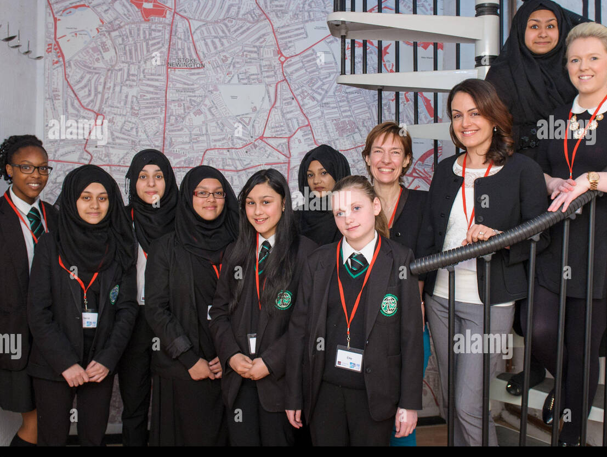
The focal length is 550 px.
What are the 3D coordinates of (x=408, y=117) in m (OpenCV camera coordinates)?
(0.74, -0.78, 3.81)

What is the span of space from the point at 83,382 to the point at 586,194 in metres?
2.14

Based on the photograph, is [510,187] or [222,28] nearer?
[510,187]

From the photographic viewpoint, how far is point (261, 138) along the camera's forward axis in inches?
143

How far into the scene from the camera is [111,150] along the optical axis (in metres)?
3.48

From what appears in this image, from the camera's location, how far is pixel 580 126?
2.09 metres

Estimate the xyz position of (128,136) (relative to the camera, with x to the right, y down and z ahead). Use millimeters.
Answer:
(-1113, -583, 3501)

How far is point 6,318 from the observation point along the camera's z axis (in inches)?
98.9

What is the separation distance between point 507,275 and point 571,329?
35cm

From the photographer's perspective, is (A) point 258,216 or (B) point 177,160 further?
(B) point 177,160

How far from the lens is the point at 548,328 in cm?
207

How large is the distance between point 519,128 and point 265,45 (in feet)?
6.25

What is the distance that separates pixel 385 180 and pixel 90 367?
1.49m

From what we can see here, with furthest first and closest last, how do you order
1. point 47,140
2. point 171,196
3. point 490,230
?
point 47,140 → point 171,196 → point 490,230

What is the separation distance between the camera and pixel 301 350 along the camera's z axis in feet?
6.77

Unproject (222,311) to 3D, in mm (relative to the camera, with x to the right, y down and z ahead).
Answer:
(-340, 349, 2320)

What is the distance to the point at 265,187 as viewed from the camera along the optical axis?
2.31 metres

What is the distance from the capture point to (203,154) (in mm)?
3579

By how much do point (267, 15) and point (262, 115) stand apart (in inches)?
26.1

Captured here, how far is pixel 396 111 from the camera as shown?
3.41 meters

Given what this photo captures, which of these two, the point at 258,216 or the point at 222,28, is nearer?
the point at 258,216

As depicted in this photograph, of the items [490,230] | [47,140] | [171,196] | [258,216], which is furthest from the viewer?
[47,140]

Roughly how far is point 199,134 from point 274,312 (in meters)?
1.76
